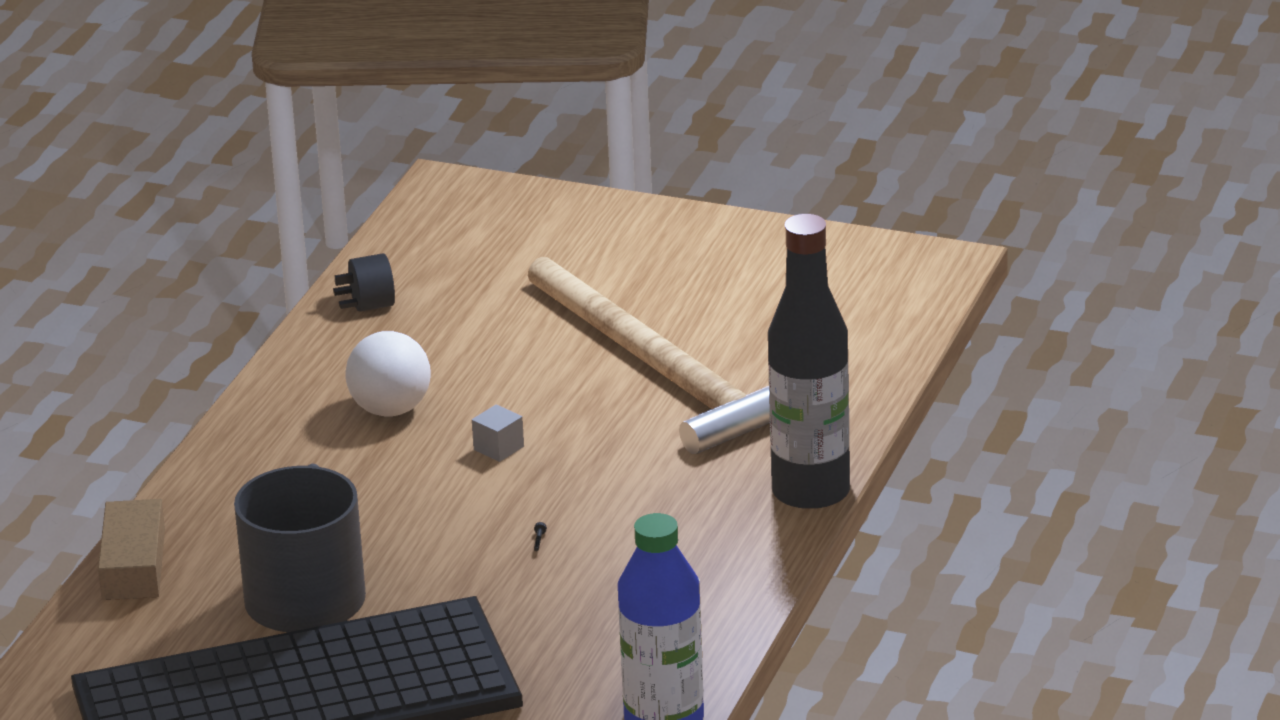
A string stretched from the point at (1017, 253) to the cube near (497, 433) would measure 208 cm.
The estimated depth of the ball near (387, 373) from the camera is 342 cm.
distance from the plug near (367, 283) to the ball near (387, 373) is roughly 17 cm
